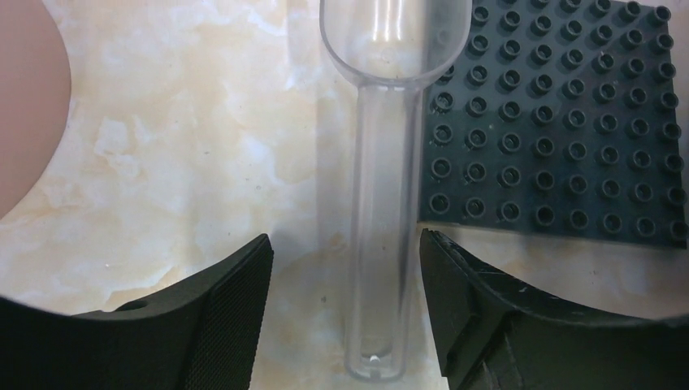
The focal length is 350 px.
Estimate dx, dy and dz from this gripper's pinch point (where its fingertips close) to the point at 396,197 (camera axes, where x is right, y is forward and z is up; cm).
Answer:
(1.9, -0.3, 1.8)

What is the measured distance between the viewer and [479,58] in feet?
0.562

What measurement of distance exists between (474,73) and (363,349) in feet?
0.451

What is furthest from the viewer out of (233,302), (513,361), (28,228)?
(28,228)

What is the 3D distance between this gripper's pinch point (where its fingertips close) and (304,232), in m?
0.022

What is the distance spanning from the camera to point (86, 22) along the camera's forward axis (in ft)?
0.544

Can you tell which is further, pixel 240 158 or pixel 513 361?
pixel 240 158

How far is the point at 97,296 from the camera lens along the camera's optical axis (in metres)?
0.144

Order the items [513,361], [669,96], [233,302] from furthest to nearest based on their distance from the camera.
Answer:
1. [669,96]
2. [233,302]
3. [513,361]

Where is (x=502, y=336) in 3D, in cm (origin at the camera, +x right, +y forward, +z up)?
(3.2, 7.3, -3.0)

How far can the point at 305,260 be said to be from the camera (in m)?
0.155

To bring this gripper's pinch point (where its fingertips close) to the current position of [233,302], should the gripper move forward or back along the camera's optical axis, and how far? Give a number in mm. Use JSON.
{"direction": "back", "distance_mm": 54}

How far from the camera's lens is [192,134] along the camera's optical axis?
160 mm

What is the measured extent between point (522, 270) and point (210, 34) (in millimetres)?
187

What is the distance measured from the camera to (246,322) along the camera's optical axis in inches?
4.26

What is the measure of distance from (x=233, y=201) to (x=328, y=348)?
76 millimetres

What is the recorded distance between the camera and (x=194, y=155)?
15.9 cm

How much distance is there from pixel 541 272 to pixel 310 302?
0.108 meters

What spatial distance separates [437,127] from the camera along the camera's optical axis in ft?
0.530

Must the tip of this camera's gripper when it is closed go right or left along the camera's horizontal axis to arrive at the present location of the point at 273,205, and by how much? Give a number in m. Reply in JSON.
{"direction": "left", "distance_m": 0.035}

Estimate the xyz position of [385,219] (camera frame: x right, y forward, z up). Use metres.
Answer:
(0.015, 0.147, -0.010)

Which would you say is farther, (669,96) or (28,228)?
(669,96)

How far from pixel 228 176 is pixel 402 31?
4.31 inches

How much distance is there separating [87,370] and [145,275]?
11.4cm

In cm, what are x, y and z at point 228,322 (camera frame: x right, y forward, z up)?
(-3.2, 9.2, -3.3)

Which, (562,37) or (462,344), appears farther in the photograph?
(562,37)

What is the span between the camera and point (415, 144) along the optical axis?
0.486 ft
